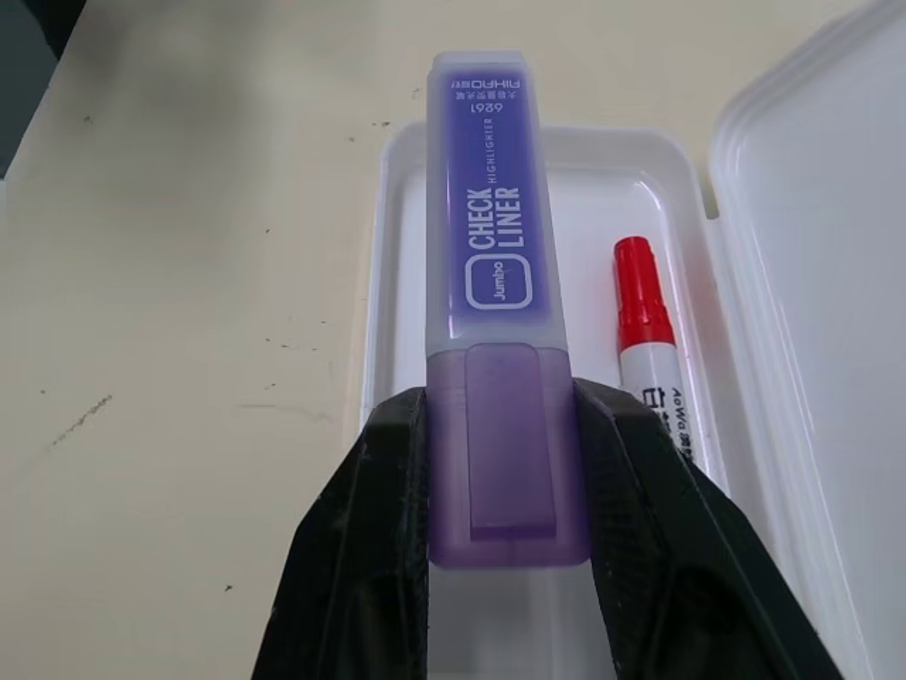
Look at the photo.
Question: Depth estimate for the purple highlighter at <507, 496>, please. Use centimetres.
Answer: The camera is 8.7 centimetres from the purple highlighter at <507, 496>.

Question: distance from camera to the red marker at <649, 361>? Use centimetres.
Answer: Its depth is about 14.8 centimetres.

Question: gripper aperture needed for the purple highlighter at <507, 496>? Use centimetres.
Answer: Roughly 2.5 centimetres.

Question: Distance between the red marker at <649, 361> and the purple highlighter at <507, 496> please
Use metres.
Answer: Roughly 0.078 metres in a straight line.

